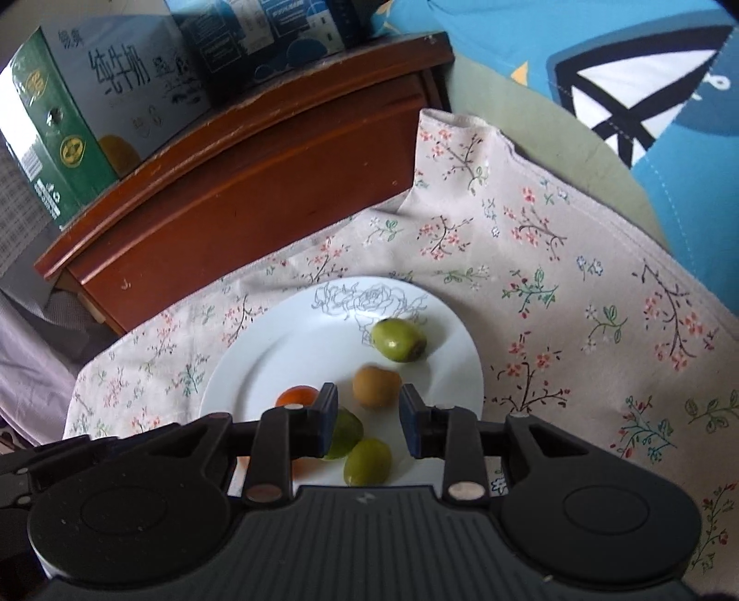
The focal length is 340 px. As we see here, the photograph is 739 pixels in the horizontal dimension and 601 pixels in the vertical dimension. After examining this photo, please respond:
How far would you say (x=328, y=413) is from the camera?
0.364 feet

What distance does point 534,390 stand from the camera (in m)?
0.18

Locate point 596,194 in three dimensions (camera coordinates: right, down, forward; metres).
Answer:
(0.123, -0.062, 0.146)

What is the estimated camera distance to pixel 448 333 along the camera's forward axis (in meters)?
0.22

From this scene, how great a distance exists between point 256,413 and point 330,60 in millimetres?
315

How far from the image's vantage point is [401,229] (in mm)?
307

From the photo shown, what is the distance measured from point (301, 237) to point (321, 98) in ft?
0.48

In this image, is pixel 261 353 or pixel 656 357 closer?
pixel 656 357

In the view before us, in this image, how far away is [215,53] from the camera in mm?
373

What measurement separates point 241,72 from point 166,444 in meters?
0.53

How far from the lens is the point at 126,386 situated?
321 millimetres

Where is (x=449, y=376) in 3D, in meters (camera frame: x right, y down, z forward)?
(0.050, 0.039, 0.201)

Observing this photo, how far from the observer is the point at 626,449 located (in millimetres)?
136

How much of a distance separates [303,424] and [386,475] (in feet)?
0.31

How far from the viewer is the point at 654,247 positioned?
0.11 m

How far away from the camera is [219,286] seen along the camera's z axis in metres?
0.35

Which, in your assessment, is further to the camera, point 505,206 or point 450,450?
point 505,206

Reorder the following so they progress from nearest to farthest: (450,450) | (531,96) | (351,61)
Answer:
(450,450) → (531,96) → (351,61)

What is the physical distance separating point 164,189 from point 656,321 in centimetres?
37.8

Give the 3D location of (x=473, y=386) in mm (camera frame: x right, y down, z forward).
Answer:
(62, 43, 188)

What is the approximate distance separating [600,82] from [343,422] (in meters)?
0.22

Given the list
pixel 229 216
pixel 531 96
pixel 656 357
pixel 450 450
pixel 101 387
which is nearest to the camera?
pixel 450 450

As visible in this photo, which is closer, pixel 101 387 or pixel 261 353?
pixel 261 353
